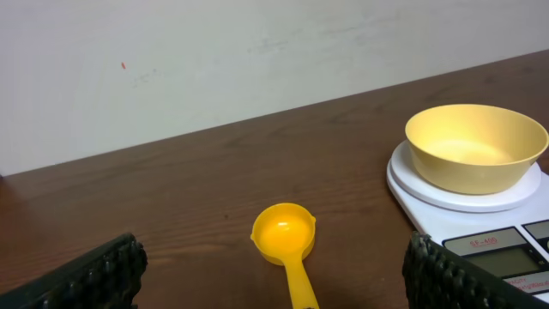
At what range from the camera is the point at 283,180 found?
1.330ft

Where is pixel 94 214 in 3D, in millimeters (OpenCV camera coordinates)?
(-279, 91, 424)

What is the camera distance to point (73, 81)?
0.527m

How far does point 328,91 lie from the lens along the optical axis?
613 millimetres

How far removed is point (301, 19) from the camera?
20.94 inches

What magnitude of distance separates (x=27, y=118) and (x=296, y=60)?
552 millimetres

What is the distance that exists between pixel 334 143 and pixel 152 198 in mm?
303

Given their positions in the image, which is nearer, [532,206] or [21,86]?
[532,206]

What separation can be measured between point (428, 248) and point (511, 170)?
0.724ft

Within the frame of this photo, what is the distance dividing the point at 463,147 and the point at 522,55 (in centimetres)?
52.3

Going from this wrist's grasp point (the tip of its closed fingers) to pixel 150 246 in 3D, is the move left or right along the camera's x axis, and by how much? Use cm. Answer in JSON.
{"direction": "left", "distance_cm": 15.5}

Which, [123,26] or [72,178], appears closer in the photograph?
[123,26]

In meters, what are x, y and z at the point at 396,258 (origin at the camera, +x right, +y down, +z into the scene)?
(0.115, 0.100, 0.266)

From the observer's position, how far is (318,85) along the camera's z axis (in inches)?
23.75

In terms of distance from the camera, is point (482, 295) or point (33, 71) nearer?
point (482, 295)

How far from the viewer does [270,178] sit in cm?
41.5

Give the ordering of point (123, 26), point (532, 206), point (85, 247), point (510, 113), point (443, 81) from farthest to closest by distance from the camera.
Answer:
point (443, 81) → point (123, 26) → point (85, 247) → point (510, 113) → point (532, 206)

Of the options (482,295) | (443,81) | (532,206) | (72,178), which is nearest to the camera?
(482,295)

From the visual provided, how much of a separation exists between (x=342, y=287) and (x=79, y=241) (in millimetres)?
351

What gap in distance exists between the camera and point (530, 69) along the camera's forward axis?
22.11 inches

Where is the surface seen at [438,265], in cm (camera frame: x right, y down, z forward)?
(4.6, 3.2, 7.9)

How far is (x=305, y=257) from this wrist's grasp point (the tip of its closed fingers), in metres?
0.195

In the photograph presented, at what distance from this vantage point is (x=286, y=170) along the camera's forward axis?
16.74 inches

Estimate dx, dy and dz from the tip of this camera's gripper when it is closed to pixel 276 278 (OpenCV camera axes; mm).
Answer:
(1, 88, 178)

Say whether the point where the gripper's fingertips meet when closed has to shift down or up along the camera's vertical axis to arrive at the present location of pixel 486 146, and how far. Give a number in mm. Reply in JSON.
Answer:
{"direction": "up", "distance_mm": 43}

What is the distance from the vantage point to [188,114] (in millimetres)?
592

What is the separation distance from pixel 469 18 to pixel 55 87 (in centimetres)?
84.7
